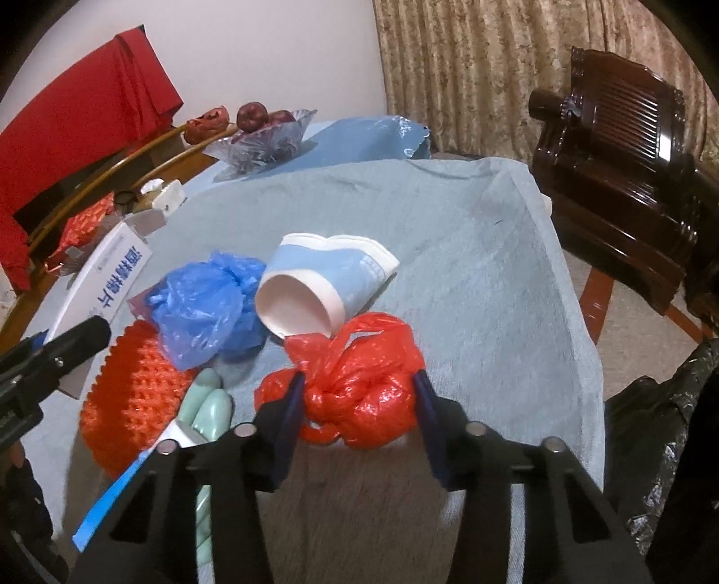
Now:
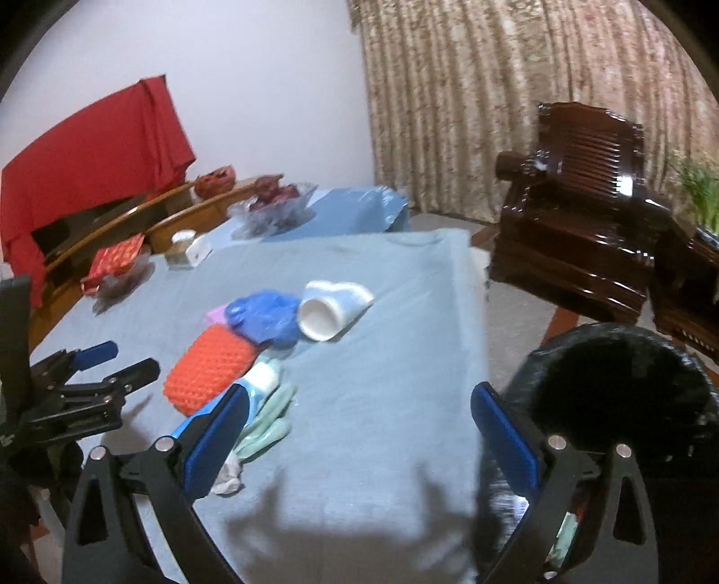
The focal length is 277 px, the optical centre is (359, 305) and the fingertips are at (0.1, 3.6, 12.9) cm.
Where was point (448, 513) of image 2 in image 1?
out of view
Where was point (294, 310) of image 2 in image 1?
[249, 295]
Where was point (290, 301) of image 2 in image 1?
[251, 272]
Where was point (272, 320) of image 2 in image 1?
[207, 319]
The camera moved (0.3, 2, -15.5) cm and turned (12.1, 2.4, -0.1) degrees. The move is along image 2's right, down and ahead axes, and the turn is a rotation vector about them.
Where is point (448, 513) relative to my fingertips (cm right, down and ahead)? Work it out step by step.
Same point in image 1: out of view, so can't triangulate
Depth ≈ 13.9 cm
Right of the camera ≈ 5.9 cm
Down from the camera ≈ 13.9 cm
From the fingertips = (right, down, depth) − fingertips = (5.9, 13.9, 13.9) − (0.1, 3.6, 12.9) = (5.8, 10.3, 1.0) cm
Between the fingers? no
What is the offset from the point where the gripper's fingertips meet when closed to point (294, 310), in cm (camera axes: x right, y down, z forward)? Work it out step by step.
Same point in image 1: (249, 295)
Lens distortion: small
Without the rotation = (249, 295) rotated by (-12.1, -2.4, 0.1) degrees = (233, 354)
Disparity in x = 233 − 294 = -61 px
Pixels from centre = 233 − 359 = -126 px
Depth = (focal length × move right − pixels from centre × move ahead) / disparity = (277 × 0.3 − (-126) × (-15.5)) / (-61) = (83.1 − 1953) / (-61) = -1869.9 / (-61) = 30.7 cm
Right of the camera ≈ -7.4 cm
Down from the camera ≈ 0.5 cm
From the fingertips = (right, down, depth) − fingertips = (-7.4, 0.5, 30.7) − (0.1, 3.6, 12.9) = (-7.5, -3.1, 17.8) cm
Between the fingers? no
